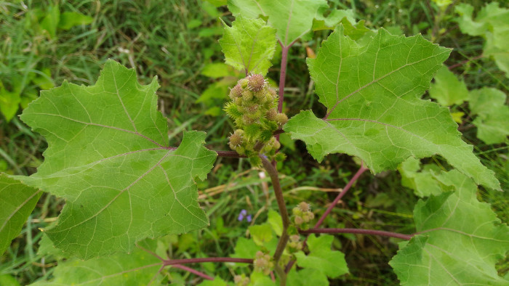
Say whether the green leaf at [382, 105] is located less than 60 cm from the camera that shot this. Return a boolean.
true

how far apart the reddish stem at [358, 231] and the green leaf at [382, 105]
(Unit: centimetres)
The distance is about 11 cm.

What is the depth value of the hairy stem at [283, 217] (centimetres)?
Around 35 cm.

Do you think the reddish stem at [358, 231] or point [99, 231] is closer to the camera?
Point [99, 231] sits closer.

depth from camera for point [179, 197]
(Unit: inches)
I'd estimate 10 in.

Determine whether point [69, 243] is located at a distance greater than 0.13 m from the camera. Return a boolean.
true

